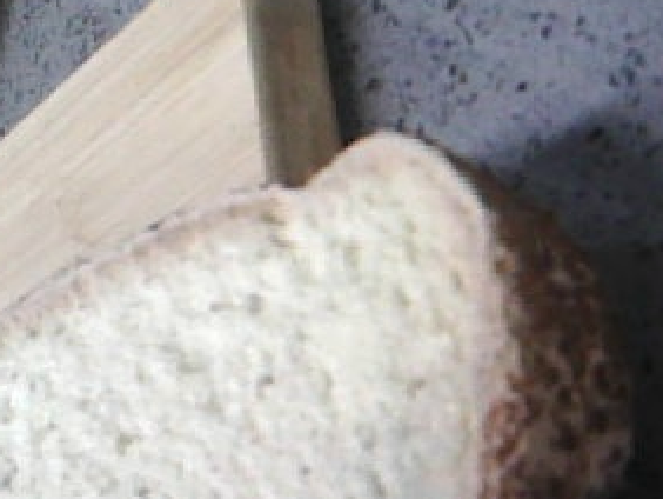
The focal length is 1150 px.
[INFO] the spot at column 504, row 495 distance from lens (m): 0.10
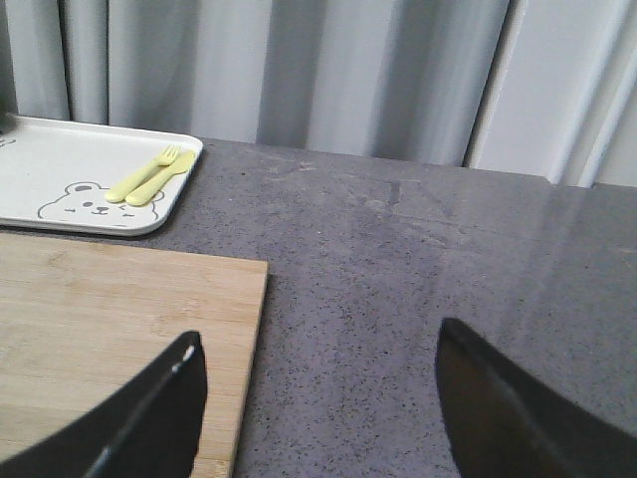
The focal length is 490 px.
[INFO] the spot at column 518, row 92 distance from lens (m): 0.70
